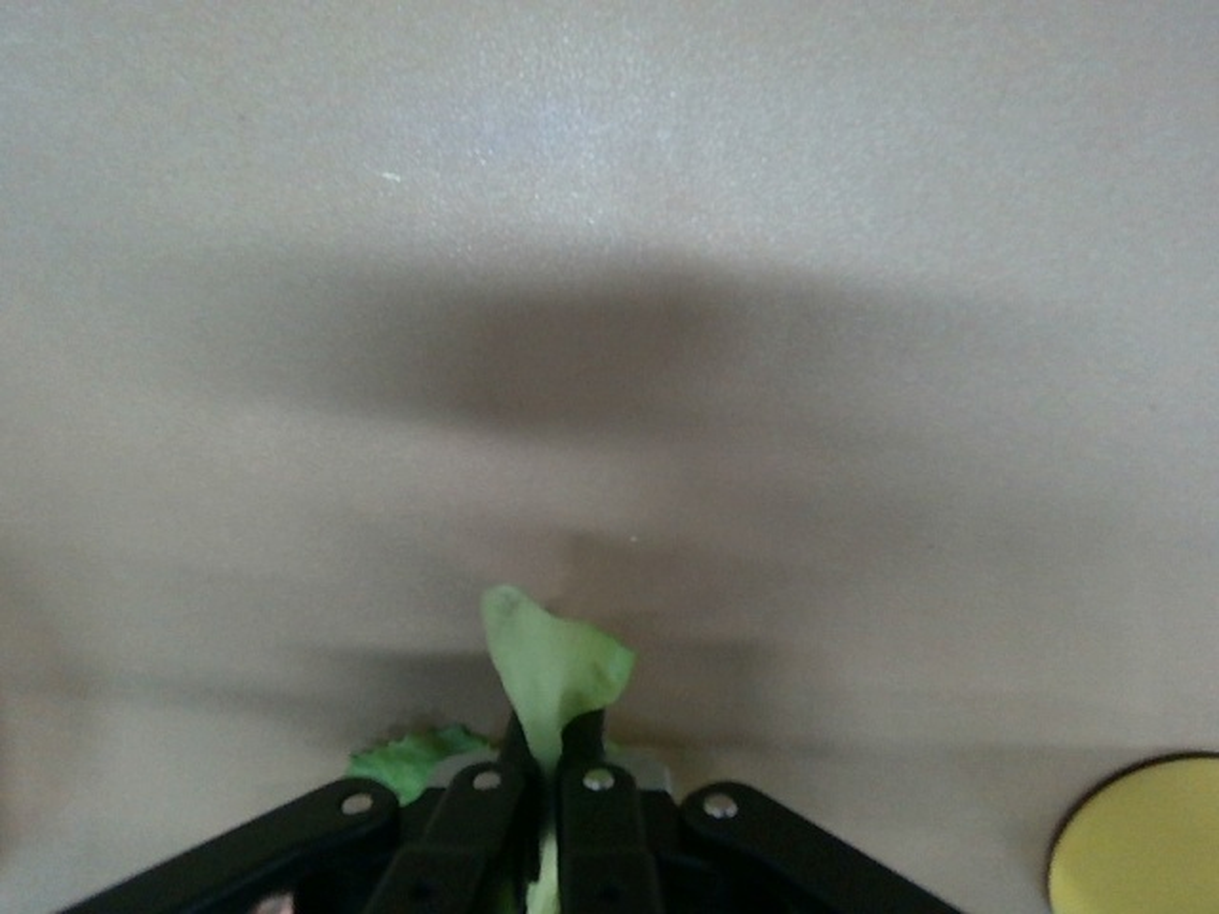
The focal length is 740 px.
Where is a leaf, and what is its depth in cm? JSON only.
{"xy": [553, 676], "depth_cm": 14.3}
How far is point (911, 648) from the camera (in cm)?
16.3
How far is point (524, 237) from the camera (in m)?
0.142
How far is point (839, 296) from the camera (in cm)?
14.3
